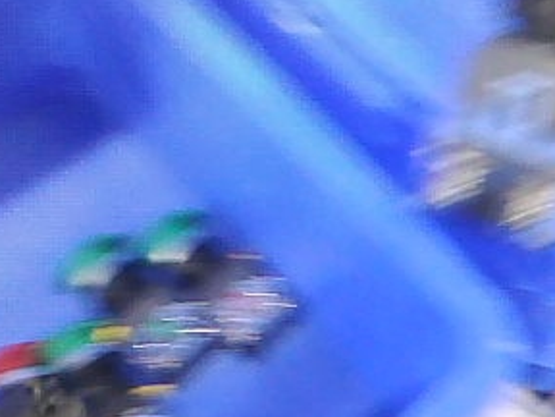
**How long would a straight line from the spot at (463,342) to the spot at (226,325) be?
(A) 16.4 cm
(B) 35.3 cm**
A

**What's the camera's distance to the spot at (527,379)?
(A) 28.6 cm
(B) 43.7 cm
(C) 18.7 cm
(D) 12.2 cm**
B

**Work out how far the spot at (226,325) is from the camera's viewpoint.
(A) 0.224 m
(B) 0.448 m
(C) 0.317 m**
B

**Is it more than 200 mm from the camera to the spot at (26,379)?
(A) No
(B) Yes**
B

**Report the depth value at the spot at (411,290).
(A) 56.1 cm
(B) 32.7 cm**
B

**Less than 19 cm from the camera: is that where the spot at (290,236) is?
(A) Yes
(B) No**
B

